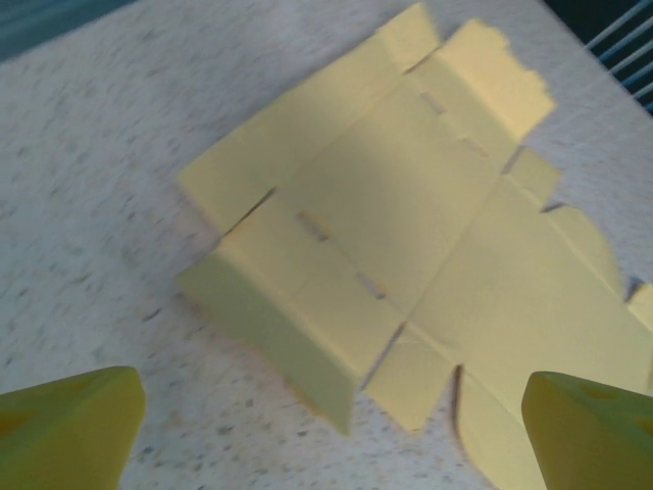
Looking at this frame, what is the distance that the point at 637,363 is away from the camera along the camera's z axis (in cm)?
28.6

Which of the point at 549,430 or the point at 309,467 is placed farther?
the point at 309,467

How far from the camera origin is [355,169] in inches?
9.48

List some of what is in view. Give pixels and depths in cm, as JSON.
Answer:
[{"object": "blank", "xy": [408, 235], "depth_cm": 24.0}]

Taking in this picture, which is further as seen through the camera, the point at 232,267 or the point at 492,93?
the point at 492,93

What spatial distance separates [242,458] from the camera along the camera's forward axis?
0.169m

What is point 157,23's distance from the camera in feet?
0.723

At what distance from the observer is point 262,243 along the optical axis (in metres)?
0.200

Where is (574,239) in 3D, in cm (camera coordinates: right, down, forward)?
(19.0, -0.4, 30.1)

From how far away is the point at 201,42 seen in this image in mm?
228

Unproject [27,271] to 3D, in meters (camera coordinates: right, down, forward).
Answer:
(-0.122, 0.011, 0.160)

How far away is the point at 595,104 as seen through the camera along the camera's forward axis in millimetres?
383

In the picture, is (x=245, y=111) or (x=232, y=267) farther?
(x=245, y=111)

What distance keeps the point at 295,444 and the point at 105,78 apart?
0.201 metres

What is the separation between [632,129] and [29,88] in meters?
0.497

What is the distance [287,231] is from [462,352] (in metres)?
0.122

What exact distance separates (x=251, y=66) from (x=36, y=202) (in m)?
0.137

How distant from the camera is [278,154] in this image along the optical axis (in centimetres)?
22.0
